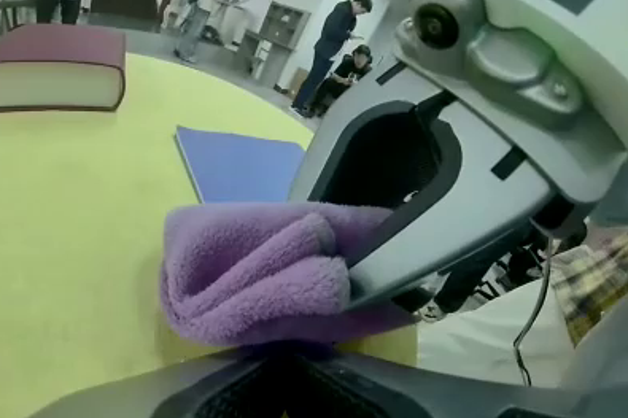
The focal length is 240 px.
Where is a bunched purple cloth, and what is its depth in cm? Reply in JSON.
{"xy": [250, 275], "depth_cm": 9.9}
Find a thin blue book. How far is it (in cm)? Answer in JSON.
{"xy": [244, 161], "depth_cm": 21.3}
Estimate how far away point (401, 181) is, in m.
0.133
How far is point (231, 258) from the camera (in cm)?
10.5
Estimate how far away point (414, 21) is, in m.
0.090
